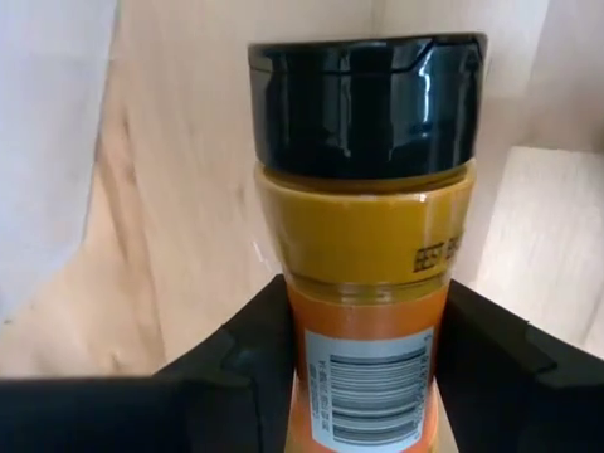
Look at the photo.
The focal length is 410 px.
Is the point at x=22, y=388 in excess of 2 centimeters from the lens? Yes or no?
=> Yes
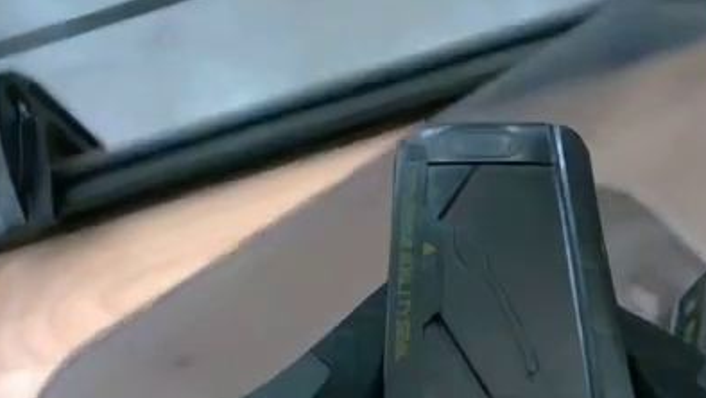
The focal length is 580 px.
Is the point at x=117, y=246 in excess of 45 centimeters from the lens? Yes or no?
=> No
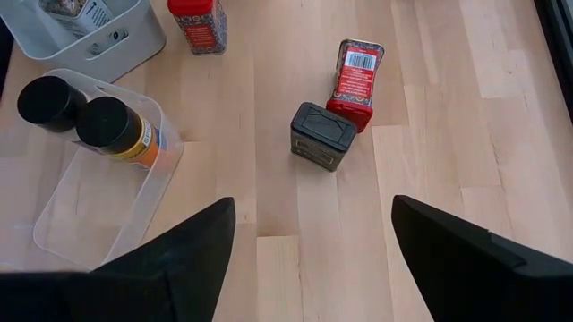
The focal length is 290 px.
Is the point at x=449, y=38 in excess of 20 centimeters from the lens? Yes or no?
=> Yes
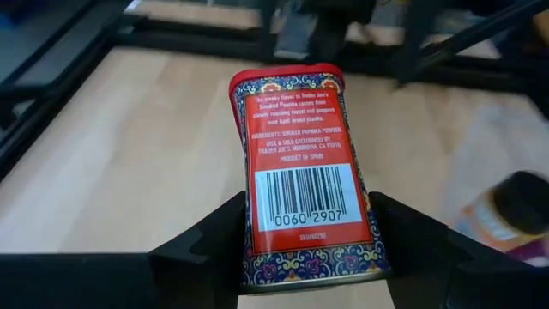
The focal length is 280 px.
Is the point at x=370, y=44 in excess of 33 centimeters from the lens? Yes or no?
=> Yes
